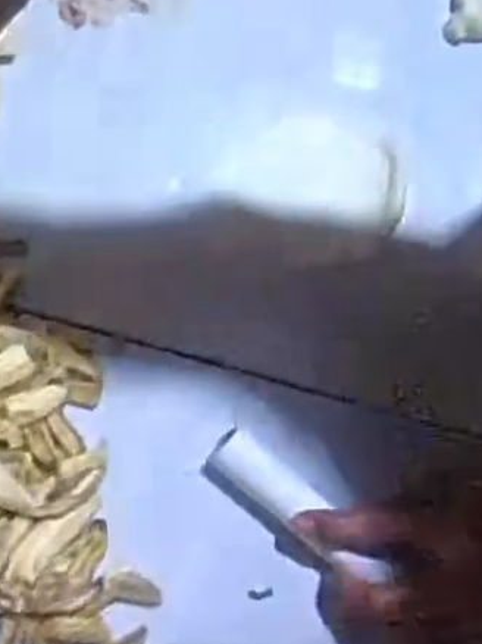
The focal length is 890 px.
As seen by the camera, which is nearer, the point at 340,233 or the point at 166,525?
the point at 166,525

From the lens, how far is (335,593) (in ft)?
1.72

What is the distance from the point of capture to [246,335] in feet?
1.85

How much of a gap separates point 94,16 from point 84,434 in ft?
0.93

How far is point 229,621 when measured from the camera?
516 millimetres

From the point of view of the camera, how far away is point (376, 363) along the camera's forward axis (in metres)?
0.57

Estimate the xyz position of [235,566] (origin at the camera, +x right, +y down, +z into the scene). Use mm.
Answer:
(-4, 137, 523)

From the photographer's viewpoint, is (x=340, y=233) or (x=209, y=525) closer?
(x=209, y=525)

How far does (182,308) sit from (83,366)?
0.245 feet

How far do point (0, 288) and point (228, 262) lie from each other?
0.14 meters

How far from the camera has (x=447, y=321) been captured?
22.52 inches

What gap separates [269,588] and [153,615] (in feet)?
0.22

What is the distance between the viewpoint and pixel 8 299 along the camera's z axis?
52.7 centimetres

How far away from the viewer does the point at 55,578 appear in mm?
489

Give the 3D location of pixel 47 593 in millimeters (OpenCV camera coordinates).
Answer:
(-104, 144, 484)

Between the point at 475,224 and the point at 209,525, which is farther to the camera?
the point at 475,224

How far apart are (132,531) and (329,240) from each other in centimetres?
21.8

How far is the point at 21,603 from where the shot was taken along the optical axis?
0.48 metres

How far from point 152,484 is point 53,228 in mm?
167

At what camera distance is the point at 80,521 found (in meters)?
0.50

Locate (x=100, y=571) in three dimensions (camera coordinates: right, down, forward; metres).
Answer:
(-0.079, 0.137, 0.505)
